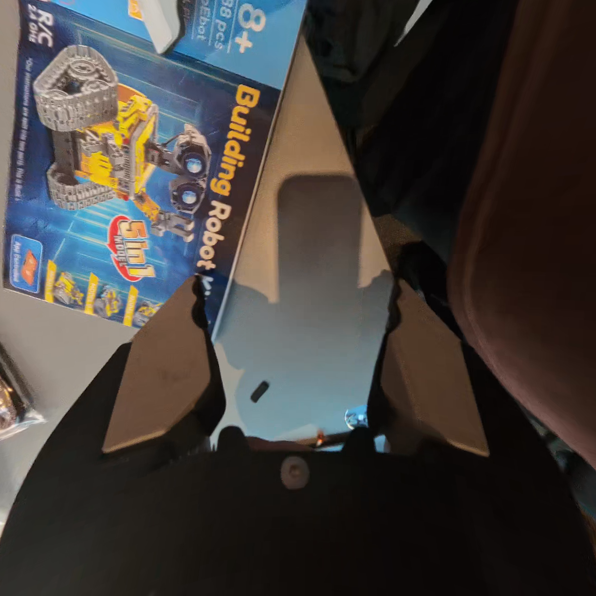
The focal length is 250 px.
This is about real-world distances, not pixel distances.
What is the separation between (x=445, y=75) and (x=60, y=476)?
300 mm

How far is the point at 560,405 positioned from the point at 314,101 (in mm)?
173

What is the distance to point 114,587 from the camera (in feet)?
0.122

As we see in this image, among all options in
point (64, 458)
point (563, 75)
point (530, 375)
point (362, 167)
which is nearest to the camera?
point (64, 458)

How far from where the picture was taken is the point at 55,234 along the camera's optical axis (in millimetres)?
144

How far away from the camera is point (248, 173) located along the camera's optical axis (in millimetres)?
132

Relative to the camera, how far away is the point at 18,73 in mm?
125

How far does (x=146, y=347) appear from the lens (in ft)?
0.275

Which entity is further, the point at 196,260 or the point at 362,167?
the point at 362,167

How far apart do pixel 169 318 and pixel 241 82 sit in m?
0.117

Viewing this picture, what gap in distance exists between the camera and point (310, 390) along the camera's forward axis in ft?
0.554

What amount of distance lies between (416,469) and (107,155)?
18.6 cm

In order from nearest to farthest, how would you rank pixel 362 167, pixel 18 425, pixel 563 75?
pixel 563 75, pixel 18 425, pixel 362 167

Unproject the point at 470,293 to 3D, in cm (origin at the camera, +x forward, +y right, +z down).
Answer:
(12.9, 8.9, -0.2)

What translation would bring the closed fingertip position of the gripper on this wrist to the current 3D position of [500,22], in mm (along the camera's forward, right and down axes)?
(2, 126, -155)

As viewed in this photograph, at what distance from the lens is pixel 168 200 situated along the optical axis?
0.452ft

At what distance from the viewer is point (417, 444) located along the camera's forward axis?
0.061 meters

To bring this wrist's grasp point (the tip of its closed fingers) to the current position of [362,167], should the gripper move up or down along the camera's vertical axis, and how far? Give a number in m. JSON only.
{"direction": "up", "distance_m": 0.134}

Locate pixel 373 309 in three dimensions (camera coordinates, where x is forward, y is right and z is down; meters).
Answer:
(0.154, 0.047, 0.007)

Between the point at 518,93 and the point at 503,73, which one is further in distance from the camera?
the point at 503,73

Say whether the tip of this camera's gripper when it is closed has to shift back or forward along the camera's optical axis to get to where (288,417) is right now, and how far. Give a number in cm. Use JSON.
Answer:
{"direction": "forward", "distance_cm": 2.3}

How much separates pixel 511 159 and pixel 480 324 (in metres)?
0.075

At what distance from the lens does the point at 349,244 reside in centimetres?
14.4

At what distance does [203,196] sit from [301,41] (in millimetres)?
88

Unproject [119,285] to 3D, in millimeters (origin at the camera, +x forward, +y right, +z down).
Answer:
(151, -107, -8)

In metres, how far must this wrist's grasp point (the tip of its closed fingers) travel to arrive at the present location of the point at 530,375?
0.120

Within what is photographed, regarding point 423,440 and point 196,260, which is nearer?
point 423,440
